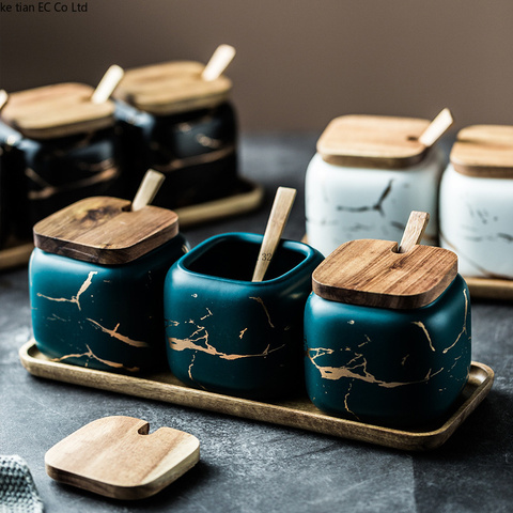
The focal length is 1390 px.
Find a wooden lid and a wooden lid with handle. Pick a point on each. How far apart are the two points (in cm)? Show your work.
Wooden lid: at (105, 231), depth ≈ 81.1 cm
Wooden lid with handle: at (122, 457), depth ≈ 72.7 cm
Gap across the image ≈ 12.2 cm
Depth gap = 81.1 - 72.7 = 8.4 cm
Total distance = √(gap across the image² + depth gap²) = √(12.2² + 8.4²) = 14.8 cm
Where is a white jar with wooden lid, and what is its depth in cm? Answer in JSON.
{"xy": [370, 181], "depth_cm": 93.0}
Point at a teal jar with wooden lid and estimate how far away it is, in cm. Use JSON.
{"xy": [388, 333], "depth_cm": 71.8}
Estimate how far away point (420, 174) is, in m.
0.93
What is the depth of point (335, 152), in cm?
93.7
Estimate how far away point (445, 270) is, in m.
0.74
